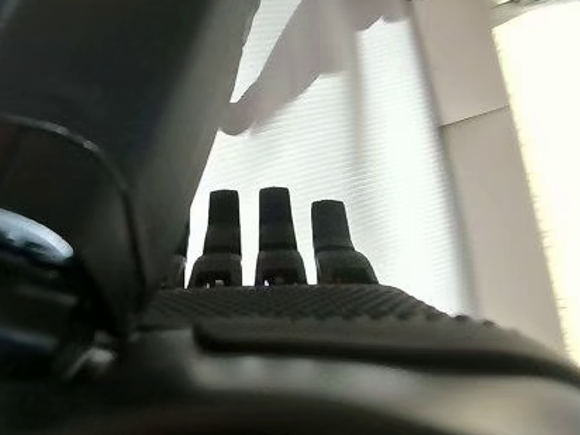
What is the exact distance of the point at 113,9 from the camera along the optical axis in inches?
2.22

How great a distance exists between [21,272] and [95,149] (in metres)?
0.018

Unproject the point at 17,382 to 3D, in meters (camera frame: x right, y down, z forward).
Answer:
(-0.032, 0.019, 0.047)

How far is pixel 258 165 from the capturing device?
11.87 inches

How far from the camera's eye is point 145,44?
0.056 meters

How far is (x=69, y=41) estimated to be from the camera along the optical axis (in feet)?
0.173

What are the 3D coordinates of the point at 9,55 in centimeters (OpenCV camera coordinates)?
(-3.7, -2.1, 5.0)

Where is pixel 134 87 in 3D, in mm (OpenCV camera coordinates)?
(-21, -18, 54)

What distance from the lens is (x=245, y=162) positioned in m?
0.299

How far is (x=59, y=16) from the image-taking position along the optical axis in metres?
0.054

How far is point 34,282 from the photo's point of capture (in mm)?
50

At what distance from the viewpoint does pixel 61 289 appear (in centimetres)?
5.1

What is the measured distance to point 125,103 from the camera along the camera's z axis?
53 mm
